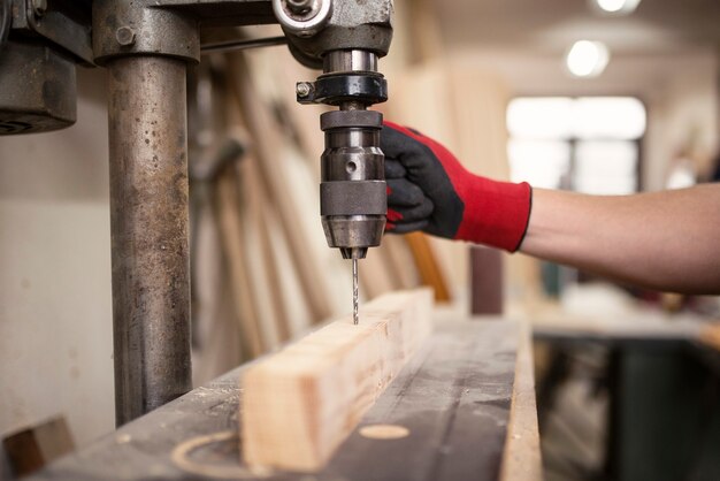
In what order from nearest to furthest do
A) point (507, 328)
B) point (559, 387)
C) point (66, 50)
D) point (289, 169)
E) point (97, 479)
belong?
1. point (97, 479)
2. point (66, 50)
3. point (507, 328)
4. point (289, 169)
5. point (559, 387)

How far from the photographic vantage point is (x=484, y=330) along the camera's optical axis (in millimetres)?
1392

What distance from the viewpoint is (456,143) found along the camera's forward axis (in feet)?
10.1

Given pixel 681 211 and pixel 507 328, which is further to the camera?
pixel 507 328

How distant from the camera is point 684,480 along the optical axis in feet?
9.00

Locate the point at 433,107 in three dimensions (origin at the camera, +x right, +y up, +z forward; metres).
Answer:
(0.30, 0.54, 2.85)

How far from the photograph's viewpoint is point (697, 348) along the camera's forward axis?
259cm

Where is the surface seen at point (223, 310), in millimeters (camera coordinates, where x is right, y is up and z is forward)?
(-405, -207, 2074)

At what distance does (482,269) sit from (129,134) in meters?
1.27

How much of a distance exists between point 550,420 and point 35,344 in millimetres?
3907

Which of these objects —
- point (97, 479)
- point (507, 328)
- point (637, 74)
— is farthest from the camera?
point (637, 74)

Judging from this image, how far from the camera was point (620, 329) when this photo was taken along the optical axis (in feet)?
9.03

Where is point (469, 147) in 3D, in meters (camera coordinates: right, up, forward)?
(0.50, 0.42, 3.20)

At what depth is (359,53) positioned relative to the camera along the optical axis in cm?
74

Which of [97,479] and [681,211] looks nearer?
[97,479]

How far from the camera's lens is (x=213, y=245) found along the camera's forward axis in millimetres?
1963

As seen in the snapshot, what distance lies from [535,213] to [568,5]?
5.30 meters

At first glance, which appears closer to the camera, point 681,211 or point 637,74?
point 681,211

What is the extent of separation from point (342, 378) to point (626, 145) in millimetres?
10419

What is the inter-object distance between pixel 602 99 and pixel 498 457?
1030 centimetres

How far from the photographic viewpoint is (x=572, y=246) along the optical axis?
1224mm

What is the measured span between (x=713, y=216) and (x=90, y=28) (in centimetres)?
98

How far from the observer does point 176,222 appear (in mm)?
792
